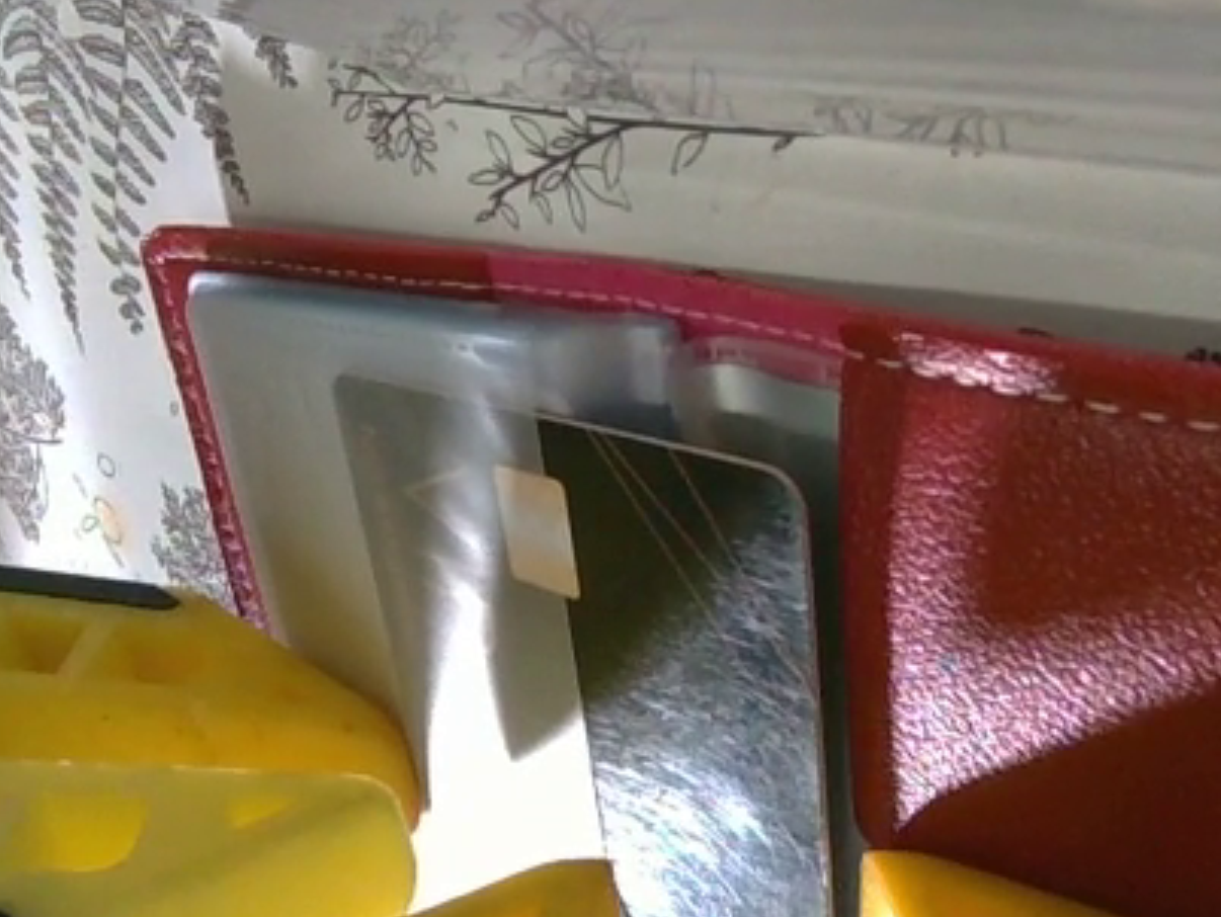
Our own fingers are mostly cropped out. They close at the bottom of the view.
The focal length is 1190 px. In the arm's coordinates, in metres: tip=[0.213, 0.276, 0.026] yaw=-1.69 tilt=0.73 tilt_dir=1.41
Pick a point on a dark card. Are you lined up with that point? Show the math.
Dark card: pixel (703, 702)
Spot straight below the gripper: (799, 858)
Gap right in the image ≈ -0.010 m
Gap up in the image ≈ 0.011 m
Image right, in the arm's axes = (cos(yaw), sin(yaw)) = (cos(-1.69), sin(-1.69)) = (-0.119, -0.993)
Image up, in the arm's axes = (-sin(yaw), cos(yaw)) = (0.993, -0.119)
Move = gap right × image right + gap up × image up = -0.010 × (-0.119, -0.993) + 0.011 × (0.993, -0.119) = (0.012, 0.009) m
Target = tip + move = (0.213, 0.276) + (0.012, 0.009) = (0.225, 0.285) m
Length of the move = √(0.012² + 0.009²) = 0.015 m
Lined up (within 0.02 m)? 0.015 < 0.02, so yes
